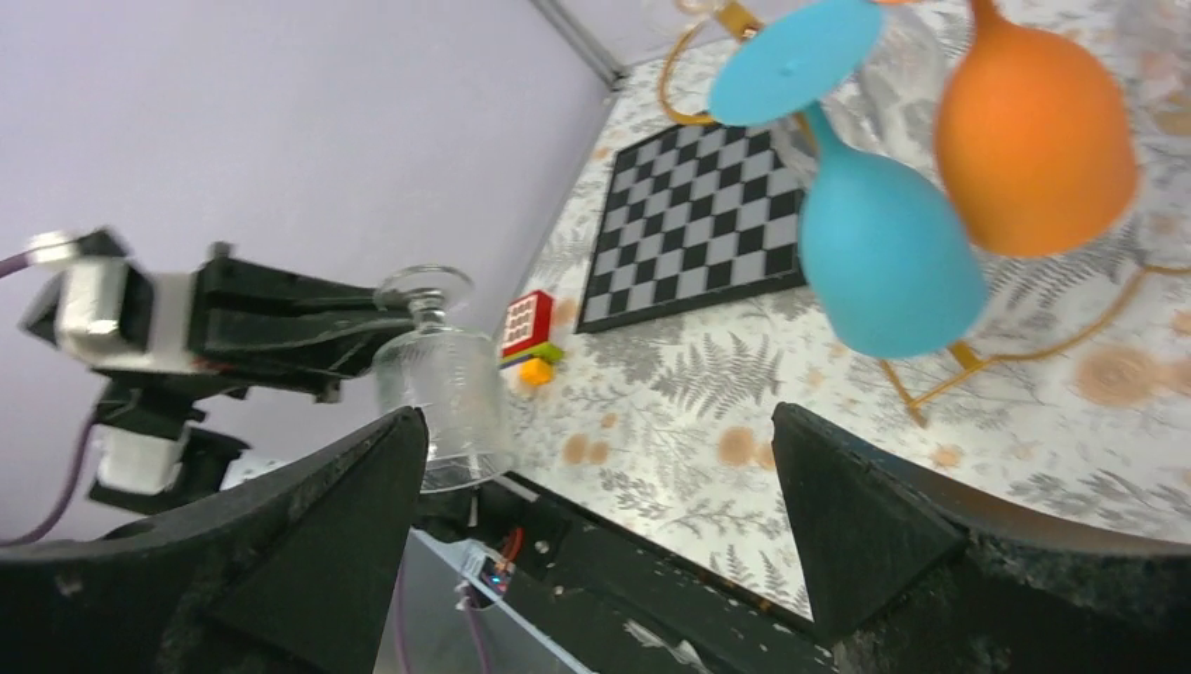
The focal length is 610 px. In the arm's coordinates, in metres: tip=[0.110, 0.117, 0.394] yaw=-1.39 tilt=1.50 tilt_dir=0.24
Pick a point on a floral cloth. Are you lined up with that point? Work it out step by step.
Floral cloth: pixel (1061, 431)
Where the gripper would land if it went straight down: (991, 630)
Gap right in the image ≈ 0.082 m
Gap up in the image ≈ 0.117 m
Image right, in the arm's axes = (cos(yaw), sin(yaw)) = (cos(-1.39), sin(-1.39)) = (0.180, -0.984)
Image up, in the arm's axes = (-sin(yaw), cos(yaw)) = (0.984, 0.180)
Move = gap right × image right + gap up × image up = 0.082 × (0.180, -0.984) + 0.117 × (0.984, 0.180) = (0.130, -0.060) m
New position = tip + move = (0.110, 0.117) + (0.130, -0.060) = (0.240, 0.057) m
Distance to move = √(0.130² + (-0.060)²) = 0.143 m
Lined up (within 0.02 m)? 0.143 ≥ 0.02, so no
